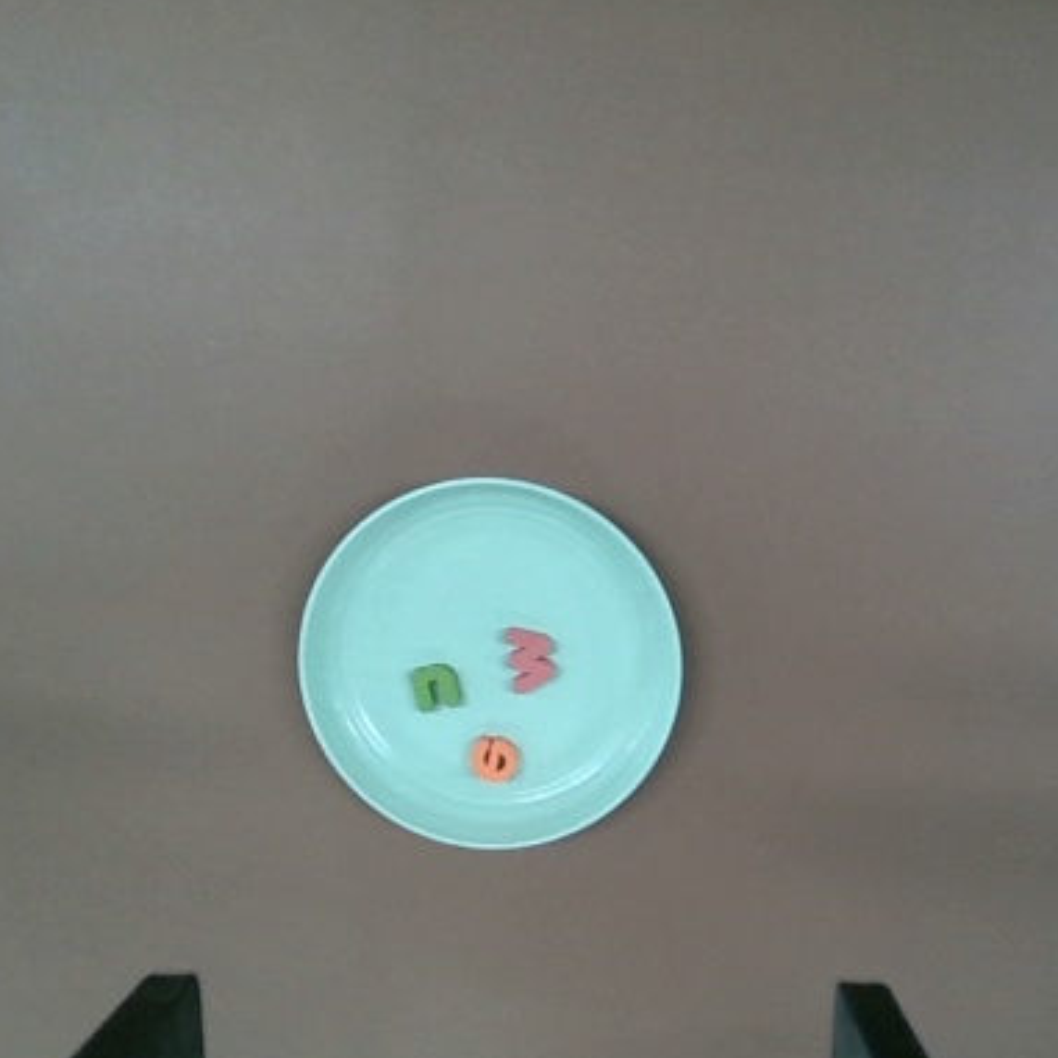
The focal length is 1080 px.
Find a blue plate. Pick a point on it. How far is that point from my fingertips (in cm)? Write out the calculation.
Where the fingertips would meet: pixel (527, 1006), depth ≈ 16.4 cm
Blue plate: pixel (454, 567), depth ≈ 56.2 cm
Ahead = object depth − fingertip depth = 56.2 − 16.4 = 39.8 cm
Right of the fingertips ≈ -6.5 cm
Down from the fingertips ≈ -8.4 cm
Total distance = √(ahead² + right² + down²) = √(39.8² + (-6.5)² + (-8.4)²) = 41.2 cm
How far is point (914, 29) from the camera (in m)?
0.508
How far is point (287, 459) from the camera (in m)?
0.560
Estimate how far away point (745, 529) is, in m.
0.559
